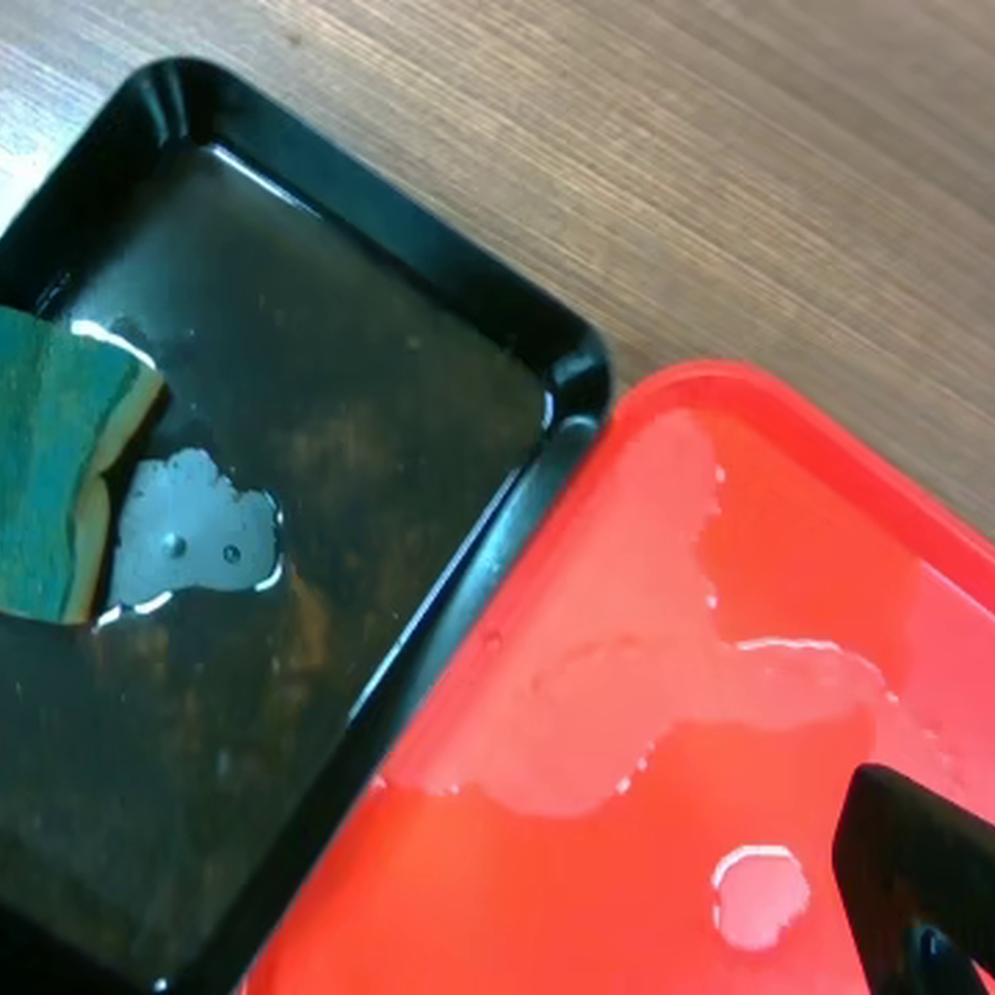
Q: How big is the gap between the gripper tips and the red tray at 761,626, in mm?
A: 275 millimeters.
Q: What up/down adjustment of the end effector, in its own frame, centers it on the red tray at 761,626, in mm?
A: Down: 116 millimeters.
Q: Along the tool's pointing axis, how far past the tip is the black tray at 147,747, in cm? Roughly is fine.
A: 16 centimeters.
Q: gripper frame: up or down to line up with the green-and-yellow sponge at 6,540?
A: Down.
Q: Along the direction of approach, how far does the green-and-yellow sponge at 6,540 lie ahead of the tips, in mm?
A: 172 millimeters.
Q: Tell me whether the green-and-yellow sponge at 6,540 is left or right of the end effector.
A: Left.
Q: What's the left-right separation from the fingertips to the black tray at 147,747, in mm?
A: Left: 81 millimeters.
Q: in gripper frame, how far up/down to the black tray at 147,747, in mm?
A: Down: 135 millimeters.
